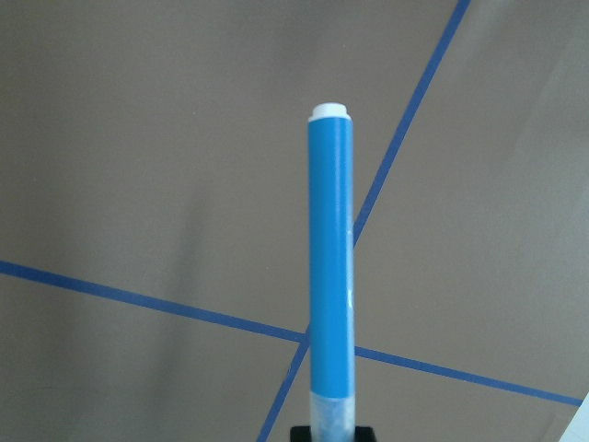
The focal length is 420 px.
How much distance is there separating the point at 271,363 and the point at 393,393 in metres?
0.146

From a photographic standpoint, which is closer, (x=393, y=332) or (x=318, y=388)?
(x=318, y=388)

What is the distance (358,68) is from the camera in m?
0.336

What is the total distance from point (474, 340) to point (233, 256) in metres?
0.283

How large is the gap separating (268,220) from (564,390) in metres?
0.445

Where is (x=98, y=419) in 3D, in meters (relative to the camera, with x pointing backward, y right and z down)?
(-0.370, -0.171, 0.175)

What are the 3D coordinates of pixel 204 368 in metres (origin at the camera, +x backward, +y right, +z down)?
(-0.382, -0.081, 0.134)

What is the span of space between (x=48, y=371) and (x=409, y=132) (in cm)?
36.0

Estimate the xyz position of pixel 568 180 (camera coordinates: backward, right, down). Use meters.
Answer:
(-0.424, 0.274, -0.039)

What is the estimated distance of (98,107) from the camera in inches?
11.70

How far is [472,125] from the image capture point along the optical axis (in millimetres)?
378

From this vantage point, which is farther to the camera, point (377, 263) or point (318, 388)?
point (377, 263)

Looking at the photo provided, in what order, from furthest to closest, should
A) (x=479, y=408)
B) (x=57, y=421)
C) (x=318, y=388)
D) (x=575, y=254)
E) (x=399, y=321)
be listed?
1. (x=479, y=408)
2. (x=575, y=254)
3. (x=399, y=321)
4. (x=57, y=421)
5. (x=318, y=388)

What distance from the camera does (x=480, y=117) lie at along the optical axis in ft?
1.240

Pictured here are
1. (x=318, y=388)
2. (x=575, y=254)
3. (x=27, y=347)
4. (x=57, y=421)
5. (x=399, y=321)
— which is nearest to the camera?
(x=318, y=388)

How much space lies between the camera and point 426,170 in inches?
14.95

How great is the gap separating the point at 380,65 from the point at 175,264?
0.231 metres

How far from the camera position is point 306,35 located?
1.046ft

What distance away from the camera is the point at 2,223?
0.993ft

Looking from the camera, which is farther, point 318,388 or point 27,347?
point 27,347

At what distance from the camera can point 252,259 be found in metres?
0.362

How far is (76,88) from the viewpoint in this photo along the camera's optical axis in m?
0.290

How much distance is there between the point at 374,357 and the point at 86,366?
0.265 metres
